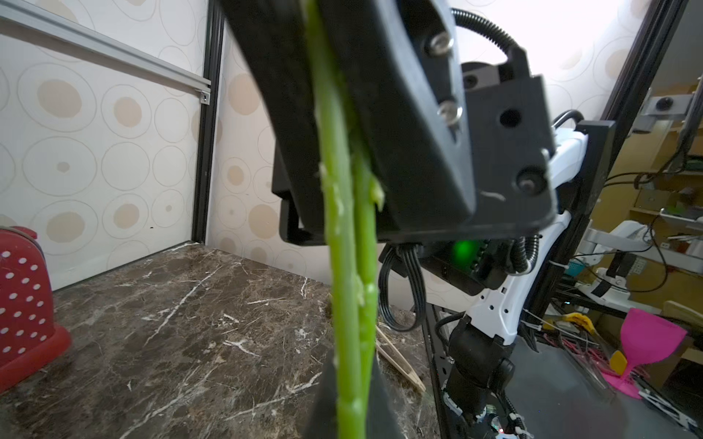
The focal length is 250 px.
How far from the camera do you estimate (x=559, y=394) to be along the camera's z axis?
1.654 ft

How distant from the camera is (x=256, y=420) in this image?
33.0 cm

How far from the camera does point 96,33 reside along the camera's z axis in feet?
1.421

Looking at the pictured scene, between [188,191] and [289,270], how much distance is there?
380 mm

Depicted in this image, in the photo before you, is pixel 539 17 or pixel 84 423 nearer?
pixel 84 423

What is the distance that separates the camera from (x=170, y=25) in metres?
0.573

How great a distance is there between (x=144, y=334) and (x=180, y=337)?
5.4cm

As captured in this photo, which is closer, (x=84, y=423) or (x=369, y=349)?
(x=369, y=349)

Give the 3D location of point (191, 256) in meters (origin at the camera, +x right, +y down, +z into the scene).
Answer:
(-0.424, 0.096, 0.664)

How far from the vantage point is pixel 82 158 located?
1.573 ft

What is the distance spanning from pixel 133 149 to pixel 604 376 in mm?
1213

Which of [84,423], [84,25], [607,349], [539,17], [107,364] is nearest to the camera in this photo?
[84,423]

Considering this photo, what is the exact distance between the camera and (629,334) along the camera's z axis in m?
0.583

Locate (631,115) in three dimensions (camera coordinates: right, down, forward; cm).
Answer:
(63.0, -21.6, 54.5)

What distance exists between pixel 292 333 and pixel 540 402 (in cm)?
49.9

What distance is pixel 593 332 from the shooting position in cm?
76.3

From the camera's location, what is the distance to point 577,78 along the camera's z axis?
1.876ft

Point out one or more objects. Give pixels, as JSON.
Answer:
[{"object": "green stems", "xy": [342, 266]}]
